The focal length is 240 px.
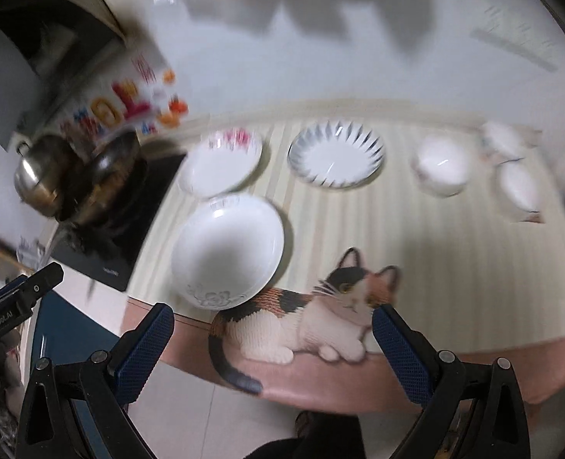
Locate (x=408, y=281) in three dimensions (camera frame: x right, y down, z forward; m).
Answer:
(0.167, 0.067, 0.277)

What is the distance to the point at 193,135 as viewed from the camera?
1.915ft

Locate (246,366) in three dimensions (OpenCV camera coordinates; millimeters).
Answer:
(-46, 180, 272)

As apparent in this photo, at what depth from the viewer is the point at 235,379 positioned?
0.266 meters

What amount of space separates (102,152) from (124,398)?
0.712 metres

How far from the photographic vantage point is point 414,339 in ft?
0.253

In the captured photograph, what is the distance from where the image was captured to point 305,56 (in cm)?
36.2

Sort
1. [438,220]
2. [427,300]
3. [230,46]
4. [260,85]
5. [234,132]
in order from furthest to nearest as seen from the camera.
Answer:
[234,132] > [260,85] > [230,46] > [438,220] > [427,300]

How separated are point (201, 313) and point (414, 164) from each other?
433 mm

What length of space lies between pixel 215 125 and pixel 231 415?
1190 millimetres

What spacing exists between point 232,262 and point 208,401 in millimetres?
1008

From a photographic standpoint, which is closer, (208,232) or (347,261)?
(347,261)

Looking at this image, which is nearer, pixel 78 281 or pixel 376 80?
pixel 376 80

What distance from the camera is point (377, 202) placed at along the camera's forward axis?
348mm

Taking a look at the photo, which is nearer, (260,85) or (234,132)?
(260,85)

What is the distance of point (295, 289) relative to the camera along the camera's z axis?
12.42 inches

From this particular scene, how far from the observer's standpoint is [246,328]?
0.301 meters

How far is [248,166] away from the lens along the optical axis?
46.5 cm

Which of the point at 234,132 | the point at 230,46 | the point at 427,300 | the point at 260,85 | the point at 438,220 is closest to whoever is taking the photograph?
the point at 427,300

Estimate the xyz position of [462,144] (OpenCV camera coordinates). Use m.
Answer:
(0.363, -0.174, 0.354)

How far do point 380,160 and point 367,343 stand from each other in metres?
0.296

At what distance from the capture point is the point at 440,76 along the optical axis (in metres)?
0.309

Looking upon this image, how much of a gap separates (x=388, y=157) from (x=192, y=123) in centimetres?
48.8
